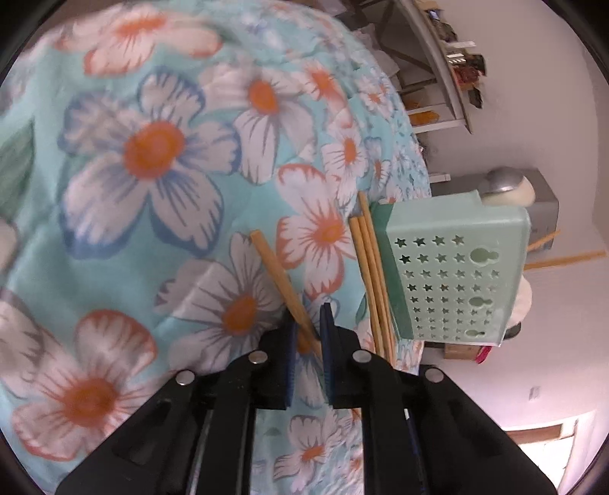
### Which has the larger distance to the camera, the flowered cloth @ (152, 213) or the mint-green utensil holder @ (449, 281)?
the mint-green utensil holder

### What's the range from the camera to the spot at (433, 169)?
roughly 77.3 in

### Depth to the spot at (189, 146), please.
roughly 2.5 in

